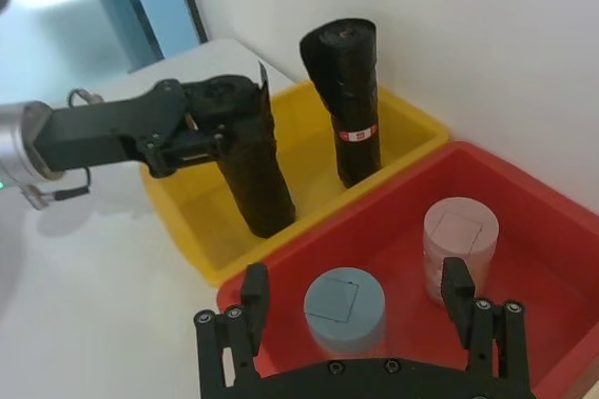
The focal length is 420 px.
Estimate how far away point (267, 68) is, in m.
0.627
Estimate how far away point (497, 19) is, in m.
0.284
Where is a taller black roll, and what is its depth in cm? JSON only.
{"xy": [339, 52], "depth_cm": 31.0}
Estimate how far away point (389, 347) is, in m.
0.308
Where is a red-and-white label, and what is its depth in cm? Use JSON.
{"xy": [360, 136], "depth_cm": 37.0}
